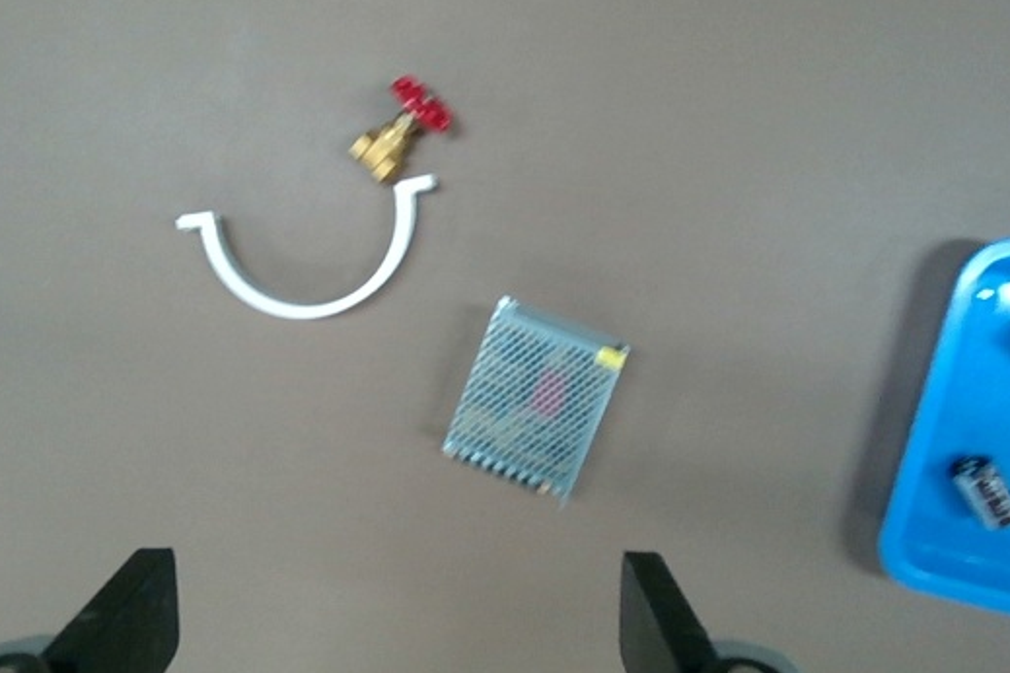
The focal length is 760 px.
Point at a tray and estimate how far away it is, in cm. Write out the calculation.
Position in the image: (991, 401)
Edges: (971, 261), (971, 602)
Size in the image = 602 - 261 = 341 px
Actual size ≈ 25.0 cm
Distance from the camera = focal length × actual size / size in the image = 760 × 25.0 / 341 = 55.7 cm
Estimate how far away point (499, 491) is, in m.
0.600
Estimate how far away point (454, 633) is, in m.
0.614
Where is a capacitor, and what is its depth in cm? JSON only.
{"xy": [977, 479], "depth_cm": 53.8}
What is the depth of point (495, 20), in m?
0.567
